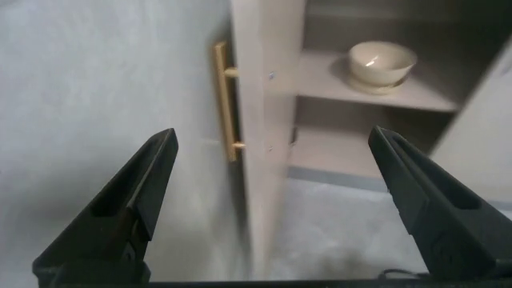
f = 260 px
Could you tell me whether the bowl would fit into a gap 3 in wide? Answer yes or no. No.
